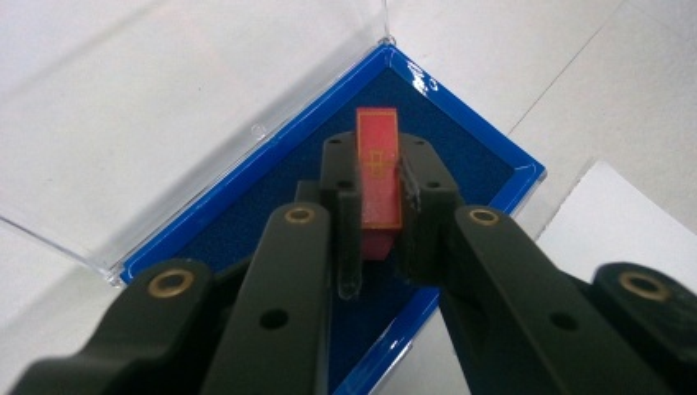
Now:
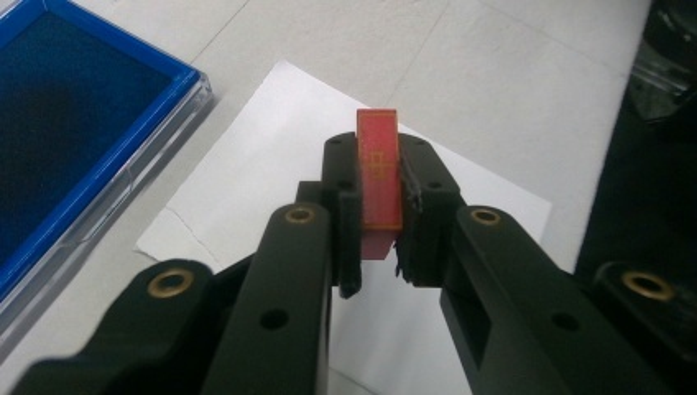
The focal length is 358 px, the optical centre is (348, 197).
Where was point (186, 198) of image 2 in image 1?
hidden
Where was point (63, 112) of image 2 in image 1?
hidden
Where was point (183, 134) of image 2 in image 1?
hidden
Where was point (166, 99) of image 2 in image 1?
[515, 195]
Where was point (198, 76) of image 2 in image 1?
[542, 173]
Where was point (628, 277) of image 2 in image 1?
on the gripper
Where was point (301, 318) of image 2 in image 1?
on the gripper
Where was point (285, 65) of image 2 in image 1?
[599, 163]
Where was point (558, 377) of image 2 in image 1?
on the gripper
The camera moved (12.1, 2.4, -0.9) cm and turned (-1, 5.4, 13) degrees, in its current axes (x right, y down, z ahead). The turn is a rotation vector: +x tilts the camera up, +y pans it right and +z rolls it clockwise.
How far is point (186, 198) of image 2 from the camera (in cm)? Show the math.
In image 1: hidden, so can't triangulate
Depth ≈ 14.8 cm
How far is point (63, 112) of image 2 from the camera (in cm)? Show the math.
In image 1: hidden, so can't triangulate
Depth ≈ 14.0 cm
